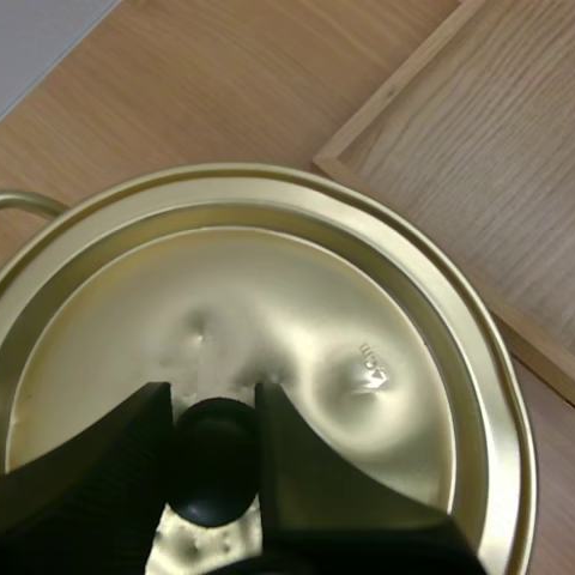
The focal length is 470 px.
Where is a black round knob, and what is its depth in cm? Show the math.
Position in the image: (211, 470)
Opposite edges: (212, 399), (212, 526)
Size in pixels = 526 − 399 = 127 px
Real size ≈ 3.1 cm
Distance from the camera = focal length × real size ÷ size in pixels = 470 × 3.1 ÷ 127 = 11.5 cm
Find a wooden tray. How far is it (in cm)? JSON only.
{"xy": [498, 140], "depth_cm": 21.6}
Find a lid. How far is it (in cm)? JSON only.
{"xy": [216, 280], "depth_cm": 14.5}
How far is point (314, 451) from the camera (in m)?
0.08
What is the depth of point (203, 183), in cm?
14.0
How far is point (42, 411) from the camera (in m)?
0.14
